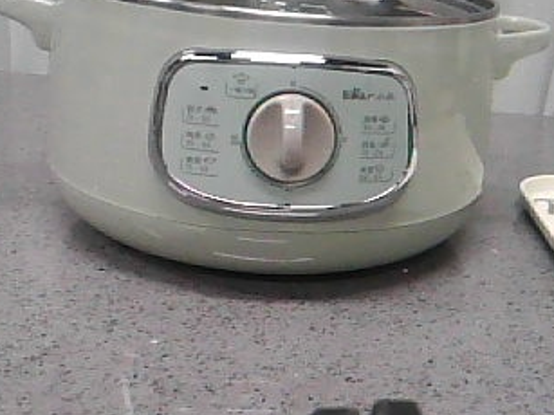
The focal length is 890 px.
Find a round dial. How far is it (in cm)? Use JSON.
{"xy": [289, 125], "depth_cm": 37.6}
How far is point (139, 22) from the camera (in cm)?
38.7
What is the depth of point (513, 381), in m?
0.38
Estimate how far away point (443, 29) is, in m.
0.41
